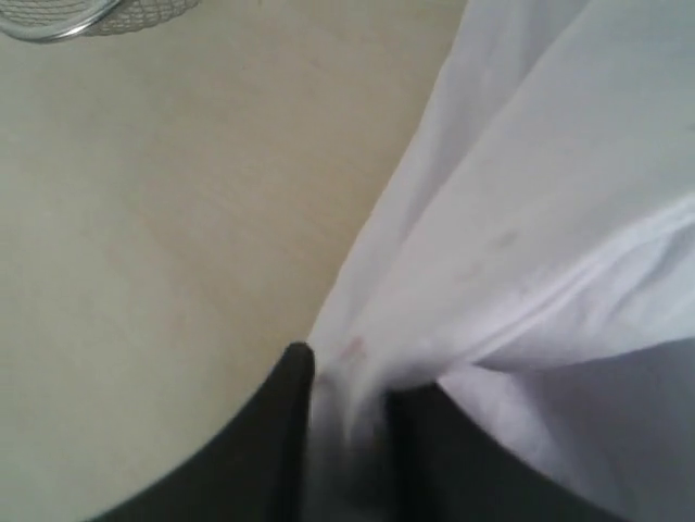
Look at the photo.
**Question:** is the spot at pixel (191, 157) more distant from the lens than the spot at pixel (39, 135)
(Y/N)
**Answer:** N

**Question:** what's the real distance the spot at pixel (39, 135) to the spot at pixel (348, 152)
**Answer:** 21.3 centimetres

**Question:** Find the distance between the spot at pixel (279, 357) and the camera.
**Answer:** 10.5 centimetres

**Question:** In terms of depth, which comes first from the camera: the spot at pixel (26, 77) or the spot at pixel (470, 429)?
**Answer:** the spot at pixel (470, 429)

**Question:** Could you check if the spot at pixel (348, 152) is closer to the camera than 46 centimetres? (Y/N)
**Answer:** Y

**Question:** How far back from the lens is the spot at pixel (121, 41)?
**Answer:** 29.2 centimetres

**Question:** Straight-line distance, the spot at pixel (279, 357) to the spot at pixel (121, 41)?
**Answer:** 25.2 centimetres

